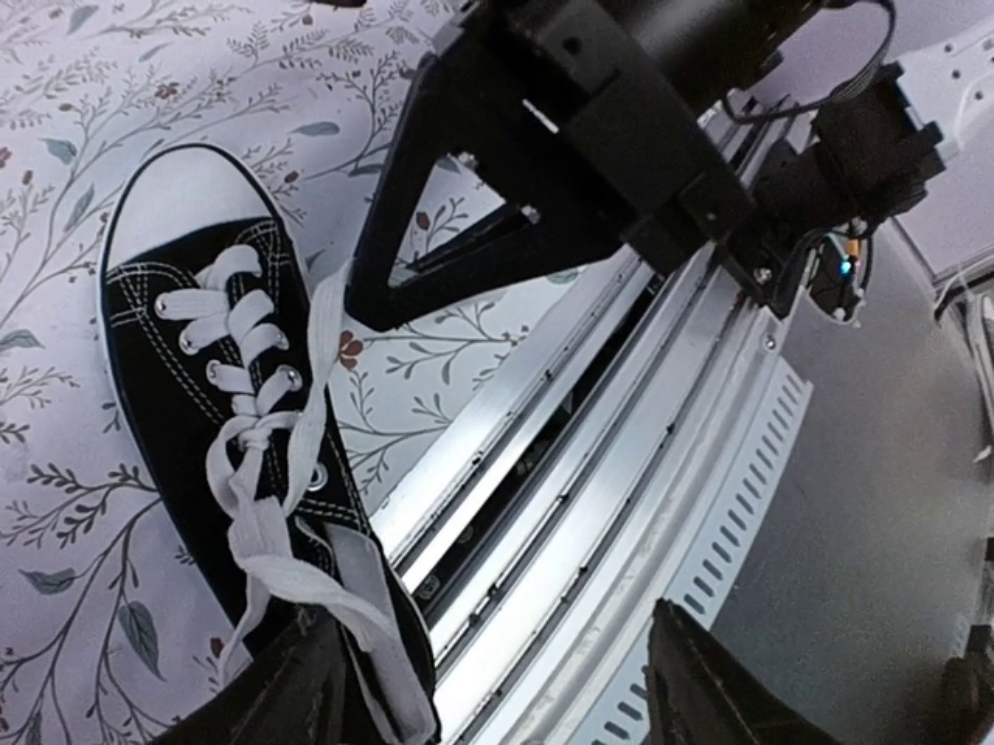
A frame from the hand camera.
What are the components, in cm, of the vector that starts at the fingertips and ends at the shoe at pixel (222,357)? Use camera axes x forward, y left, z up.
(7.3, 9.3, 5.4)
